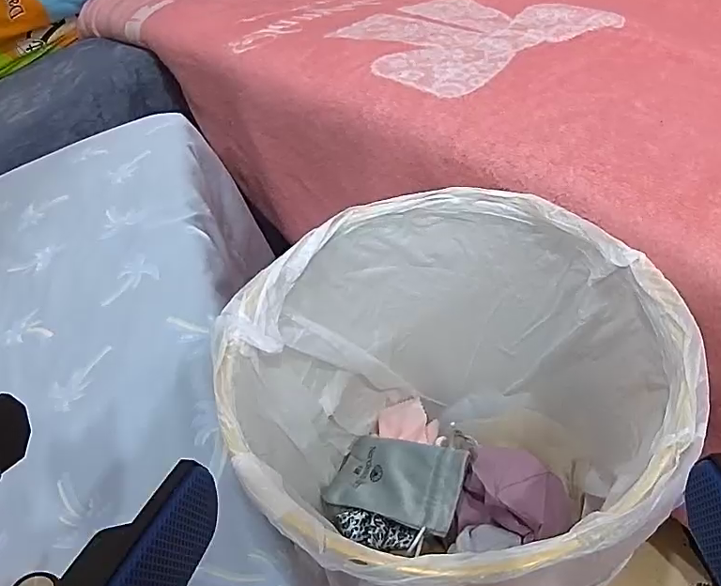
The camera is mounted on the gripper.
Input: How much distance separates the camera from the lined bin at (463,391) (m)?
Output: 0.474 meters
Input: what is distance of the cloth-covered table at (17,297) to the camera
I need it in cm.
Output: 40.5 centimeters
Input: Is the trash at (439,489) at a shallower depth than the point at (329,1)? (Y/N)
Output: Y
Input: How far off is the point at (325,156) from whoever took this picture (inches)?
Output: 20.5 inches
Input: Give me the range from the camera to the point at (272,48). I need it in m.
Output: 0.563 meters
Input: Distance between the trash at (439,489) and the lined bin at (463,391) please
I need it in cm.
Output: 10.0 centimeters
